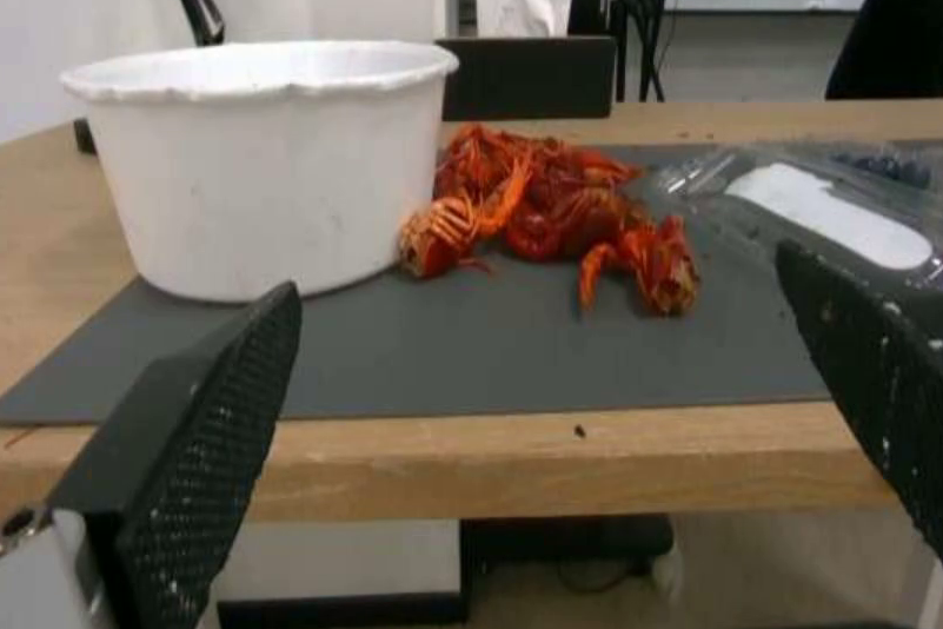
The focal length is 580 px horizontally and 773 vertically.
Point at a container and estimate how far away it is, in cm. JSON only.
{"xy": [265, 164], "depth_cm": 28.1}
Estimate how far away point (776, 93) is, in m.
2.979
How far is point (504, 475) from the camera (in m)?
0.218
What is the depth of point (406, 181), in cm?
33.3
